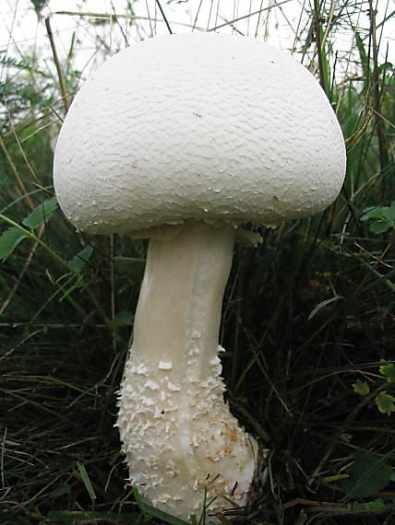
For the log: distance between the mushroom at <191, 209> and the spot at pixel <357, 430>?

137 mm

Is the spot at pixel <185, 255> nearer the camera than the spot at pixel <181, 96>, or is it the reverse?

The spot at pixel <181, 96>

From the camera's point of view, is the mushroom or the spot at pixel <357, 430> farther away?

The spot at pixel <357, 430>

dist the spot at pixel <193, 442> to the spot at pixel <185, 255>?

80 mm

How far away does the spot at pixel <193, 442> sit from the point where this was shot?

333 mm

